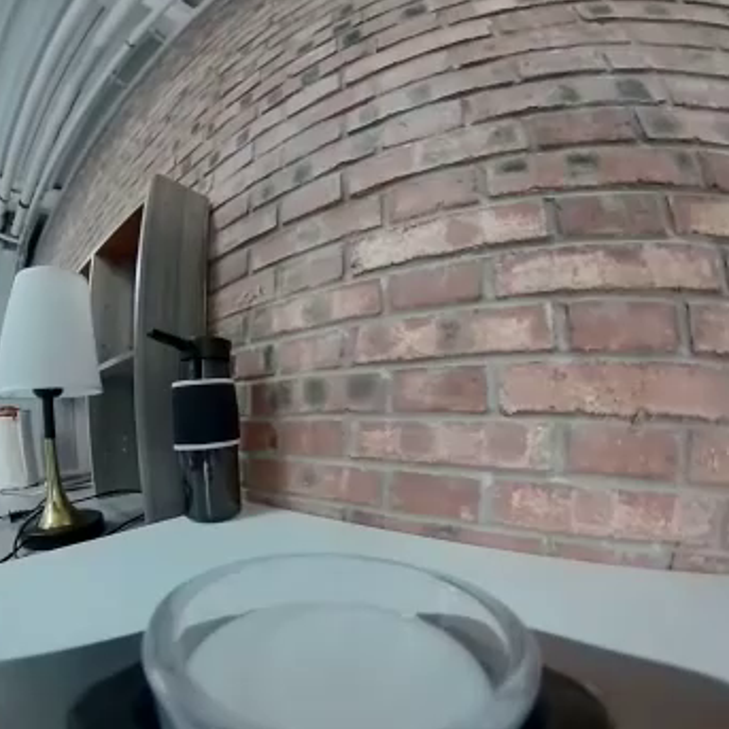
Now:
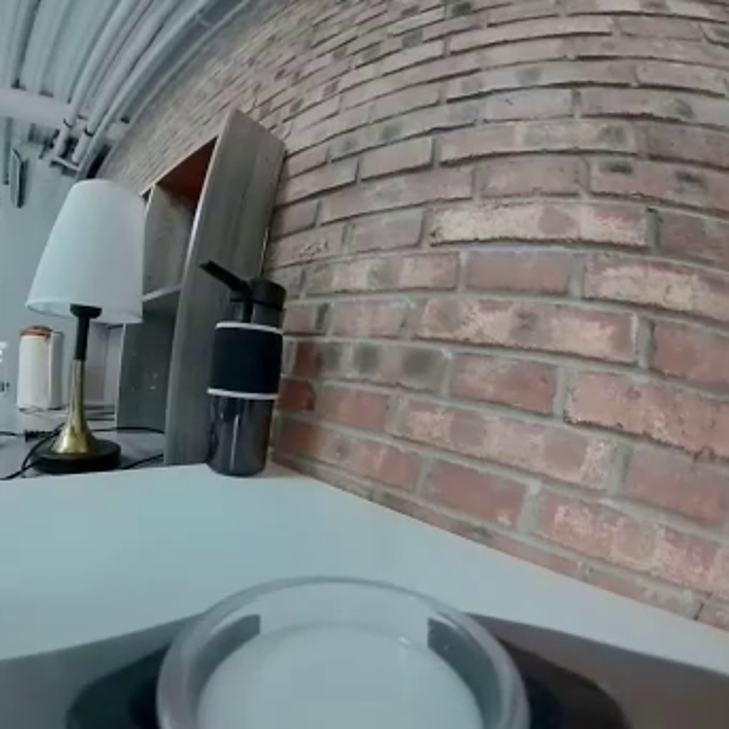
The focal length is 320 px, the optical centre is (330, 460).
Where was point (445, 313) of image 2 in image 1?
[376, 337]
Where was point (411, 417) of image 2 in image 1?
[364, 437]
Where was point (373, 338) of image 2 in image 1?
[317, 372]
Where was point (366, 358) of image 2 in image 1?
[314, 390]
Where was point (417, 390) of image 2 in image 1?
[365, 411]
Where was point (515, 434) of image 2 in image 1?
[459, 435]
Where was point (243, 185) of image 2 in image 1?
[176, 246]
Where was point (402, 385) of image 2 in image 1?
[351, 410]
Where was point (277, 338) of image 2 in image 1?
[230, 387]
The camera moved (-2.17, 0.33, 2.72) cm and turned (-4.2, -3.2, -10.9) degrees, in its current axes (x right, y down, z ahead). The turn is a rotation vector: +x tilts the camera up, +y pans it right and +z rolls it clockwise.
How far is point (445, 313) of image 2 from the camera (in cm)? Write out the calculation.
Match in image 1: (376, 337)
Lens distortion: too large to triangulate
Depth by eye ≈ 32.6 cm
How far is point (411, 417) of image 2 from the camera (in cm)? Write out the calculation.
Match in image 1: (364, 437)
Lens distortion: small
Without the rotation = (364, 437) rotated by (4.2, 3.2, 10.9) degrees = (388, 422)
Parallax in x = 388 − 411 = -23 px
Pixels from centre = 388 − 330 = 58 px
Depth = (focal length × move right − pixels from centre × move ahead) / parallax = (320 × (-2.17) − 58 × 2.72) / (-23) = (-694.4 − 157.76) / (-23) = -852.16 / (-23) = 37.1 cm
